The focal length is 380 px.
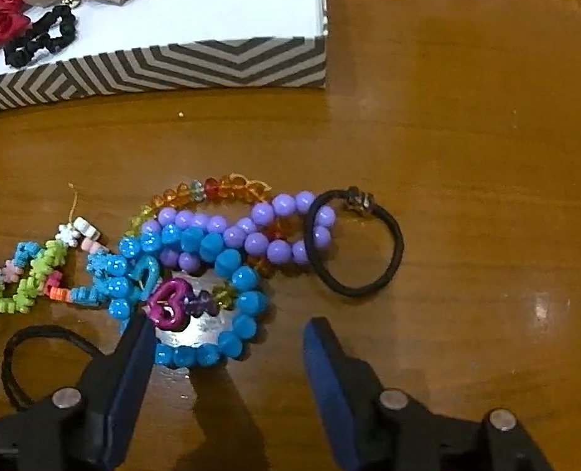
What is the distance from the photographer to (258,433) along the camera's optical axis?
13.2 cm

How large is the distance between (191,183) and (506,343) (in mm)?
156

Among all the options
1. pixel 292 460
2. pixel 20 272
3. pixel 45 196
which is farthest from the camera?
pixel 45 196

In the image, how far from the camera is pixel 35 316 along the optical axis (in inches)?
5.97

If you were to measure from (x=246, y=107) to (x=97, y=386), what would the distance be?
6.16 inches

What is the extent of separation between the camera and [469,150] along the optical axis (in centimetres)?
17.5

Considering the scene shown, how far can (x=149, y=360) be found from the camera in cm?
10.4

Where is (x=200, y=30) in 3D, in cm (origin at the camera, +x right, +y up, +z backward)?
(-5.4, 13.4, -21.8)

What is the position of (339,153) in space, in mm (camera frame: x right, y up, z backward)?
(24, 39, -177)

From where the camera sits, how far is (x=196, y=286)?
0.15 m

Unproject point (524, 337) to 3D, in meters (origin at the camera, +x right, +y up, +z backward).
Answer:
(0.104, -0.043, -0.139)

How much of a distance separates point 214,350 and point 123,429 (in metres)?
0.06

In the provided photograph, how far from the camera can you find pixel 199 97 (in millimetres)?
196

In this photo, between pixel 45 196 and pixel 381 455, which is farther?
pixel 45 196

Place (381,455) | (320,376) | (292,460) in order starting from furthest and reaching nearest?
(292,460), (320,376), (381,455)

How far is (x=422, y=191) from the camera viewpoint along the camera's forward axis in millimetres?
167

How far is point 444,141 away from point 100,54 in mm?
183

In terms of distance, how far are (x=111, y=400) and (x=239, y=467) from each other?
0.257 feet

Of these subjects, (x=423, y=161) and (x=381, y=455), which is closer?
(x=381, y=455)

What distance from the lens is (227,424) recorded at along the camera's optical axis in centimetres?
13.3

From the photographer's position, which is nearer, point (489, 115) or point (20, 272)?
point (20, 272)

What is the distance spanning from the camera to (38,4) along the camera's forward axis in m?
0.24
